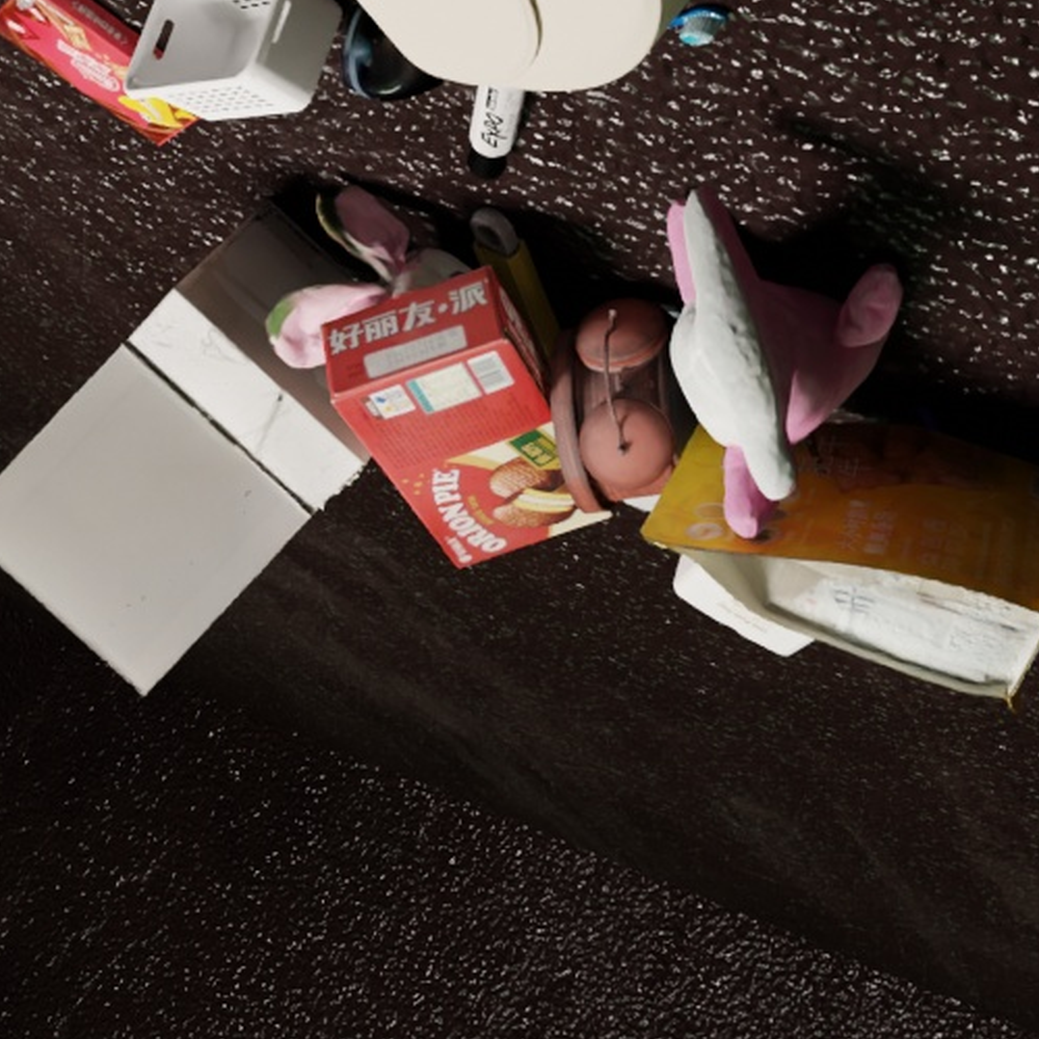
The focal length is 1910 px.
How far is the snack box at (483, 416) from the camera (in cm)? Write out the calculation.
Edges: (401, 295), (510, 553)
Actual span across the view: about 17.6 cm
Span in the image = sqrt((510 - 401)^2 + (553 - 295)^2) = 280 px
Distance = focal length * actual span / span in the image = 1910 * 17.6 / 280 = 120.1 cm
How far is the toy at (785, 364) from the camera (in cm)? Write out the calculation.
Edges: (728, 214), (728, 524)
Actual span across the view: about 16.4 cm
Span in the image = 524 - 214 = 310 px
Distance = focal length * actual span / span in the image = 1910 * 16.4 / 310 = 101.0 cm
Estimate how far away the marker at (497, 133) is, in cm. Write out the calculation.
Edges: (503, 87), (485, 180)
Actual span across the view: about 5.1 cm
Span in the image = sqrt((503 - 485)^2 + (180 - 87)^2) = 95 px
Distance = focal length * actual span / span in the image = 1910 * 5.1 / 95 = 102.5 cm
